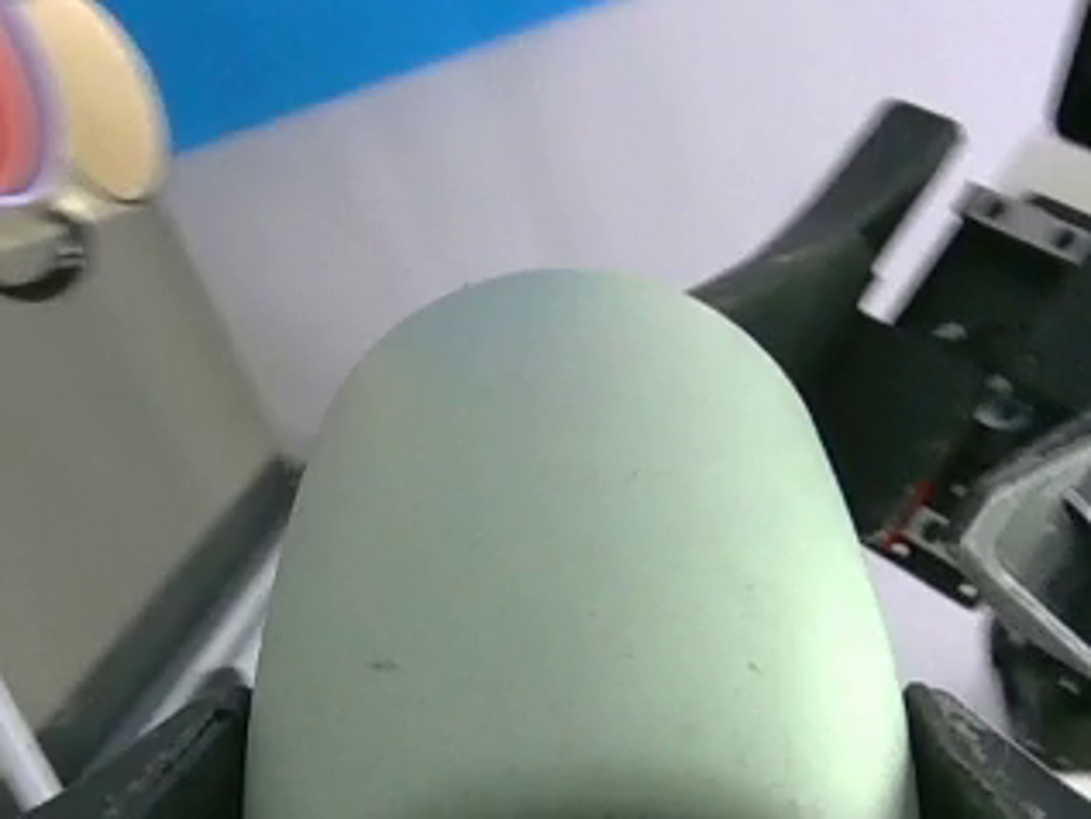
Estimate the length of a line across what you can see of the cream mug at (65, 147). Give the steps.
Actual span ≈ 12.2 cm
Endpoints: (4, 295), (117, 25)
Span in pixels = sqrt((117 - 4)^2 + (295 - 25)^2) = 293 px
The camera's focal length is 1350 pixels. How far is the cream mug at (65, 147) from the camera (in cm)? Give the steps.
Distance from the camera = focal length * actual span / span in pixels = 1350 * 12.2 / 293 = 56.2 cm
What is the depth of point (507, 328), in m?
0.157
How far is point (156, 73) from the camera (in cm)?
68.7
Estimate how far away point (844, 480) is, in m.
0.330
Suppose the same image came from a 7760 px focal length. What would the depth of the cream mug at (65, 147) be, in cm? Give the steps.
Distance from the camera = focal length * actual span / span in pixels = 7760 * 12.2 / 293 = 323.1 cm
